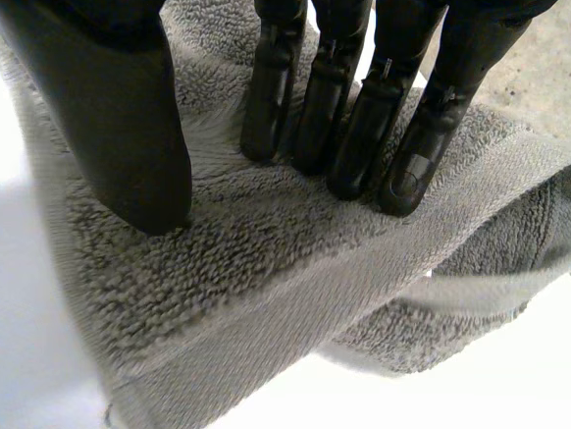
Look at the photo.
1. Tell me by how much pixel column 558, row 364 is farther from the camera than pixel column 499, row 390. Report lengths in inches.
2.7
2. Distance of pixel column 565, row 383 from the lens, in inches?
14.3
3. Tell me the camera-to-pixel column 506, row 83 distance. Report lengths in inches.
21.1
